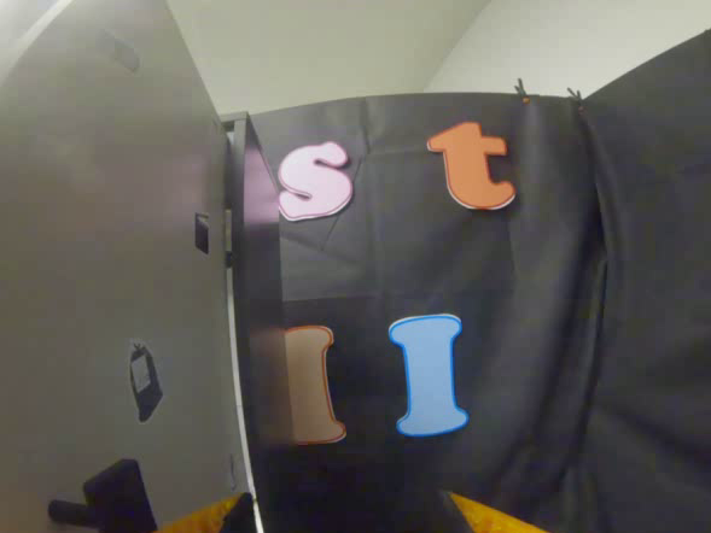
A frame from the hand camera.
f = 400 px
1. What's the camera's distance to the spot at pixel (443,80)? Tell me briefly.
1953 mm or so.
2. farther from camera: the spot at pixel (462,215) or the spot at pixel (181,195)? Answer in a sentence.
The spot at pixel (462,215) sits farther back.
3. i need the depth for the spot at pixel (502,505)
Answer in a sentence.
It's about 722 mm away.
